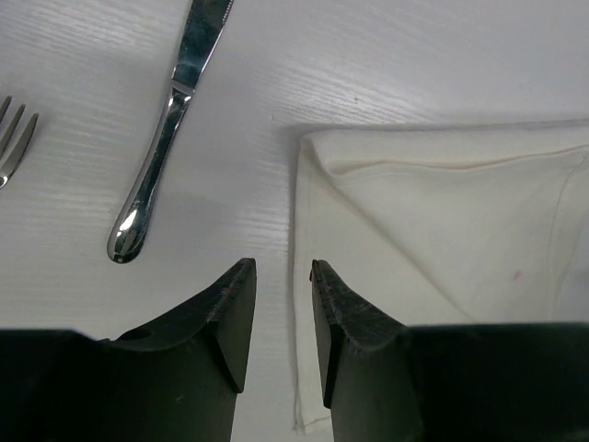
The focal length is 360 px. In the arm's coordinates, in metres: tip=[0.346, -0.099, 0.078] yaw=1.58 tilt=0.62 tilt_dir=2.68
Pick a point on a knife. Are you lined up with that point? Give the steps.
Knife: at (170, 119)
Going straight down, the gripper lands at: (251, 216)
Error right in the picture ≈ -0.038 m
Error up in the picture ≈ 0.055 m
Picture right, in the arm's axes = (cos(yaw), sin(yaw)) = (cos(1.58), sin(1.58)) = (-0.009, 1.000)
Picture up, in the arm's axes = (-sin(yaw), cos(yaw)) = (-1.000, -0.009)
Move = error right × picture right + error up × picture up = -0.038 × (-0.009, 1.000) + 0.055 × (-1.000, -0.009) = (-0.055, -0.038) m
Target = tip + move = (0.346, -0.099) + (-0.055, -0.038) = (0.291, -0.137) m
Length of the move = √((-0.055)² + (-0.038)²) = 0.067 m
Lined up (within 0.02 m)? 0.067 ≥ 0.02, so no
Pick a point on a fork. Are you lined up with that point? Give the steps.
Fork: at (8, 166)
Going straight down, the gripper lands at: (251, 216)
Error right in the picture ≈ -0.113 m
Error up in the picture ≈ 0.037 m
Picture right, in the arm's axes = (cos(yaw), sin(yaw)) = (cos(1.58), sin(1.58)) = (-0.009, 1.000)
Picture up, in the arm's axes = (-sin(yaw), cos(yaw)) = (-1.000, -0.009)
Move = error right × picture right + error up × picture up = -0.113 × (-0.009, 1.000) + 0.037 × (-1.000, -0.009) = (-0.036, -0.113) m
Target = tip + move = (0.346, -0.099) + (-0.036, -0.113) = (0.310, -0.212) m
Length of the move = √((-0.036)² + (-0.113)²) = 0.119 m
Lined up (within 0.02 m)? 0.119 ≥ 0.02, so no
